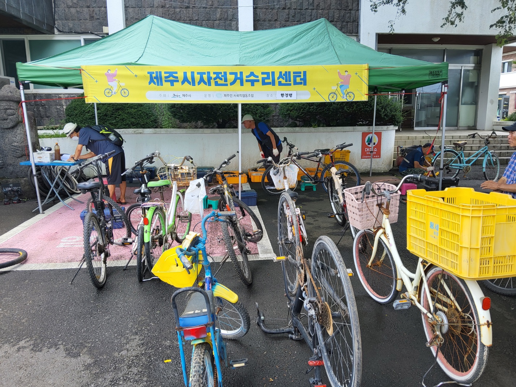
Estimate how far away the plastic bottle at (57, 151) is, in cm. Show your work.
Opposite edges: (56, 142), (58, 160)
Real span ≈ 36.2 cm
Apparent span = sqrt((58 - 56)^2 + (160 - 142)^2) = 18 px
Focal length ≈ 360 px
Distance from the camera = focal length * real span / apparent span = 360 * 36.2 / 18 = 724.0 cm
